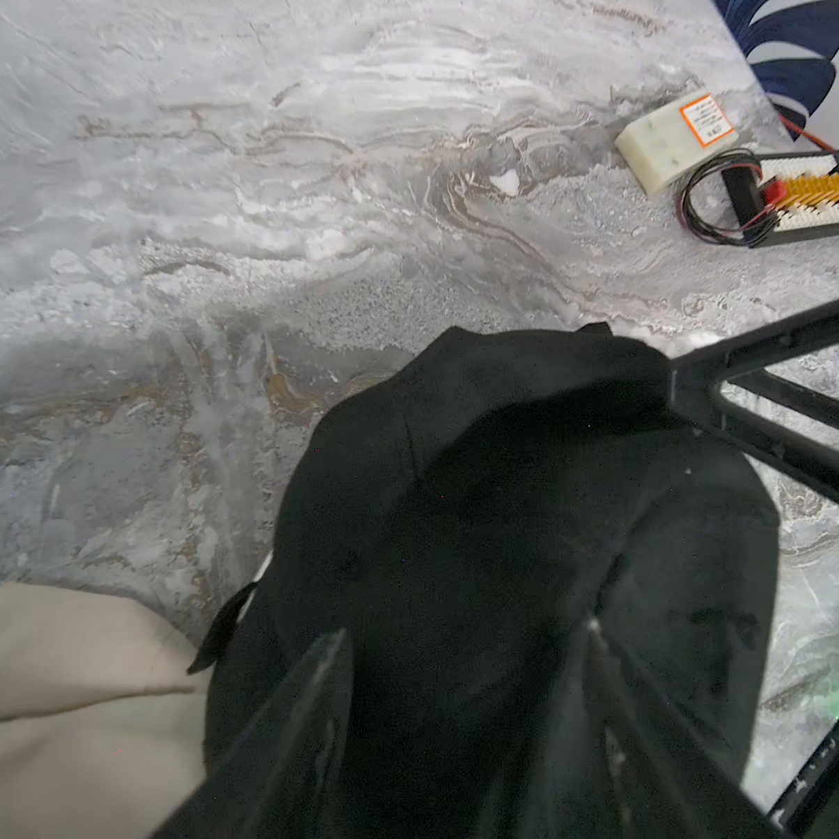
> I need the width of the white block at (669, 141). A rough figure will do. Spell it out.
five centimetres
> What's the z-distance of the white block at (669, 141) from the camera? A rough figure will do. Spell it out.
thirty-five centimetres
> Find the distance between the small white tag at (706, 117) and the camera. A rough figure will do. Spell it out.
thirty-seven centimetres
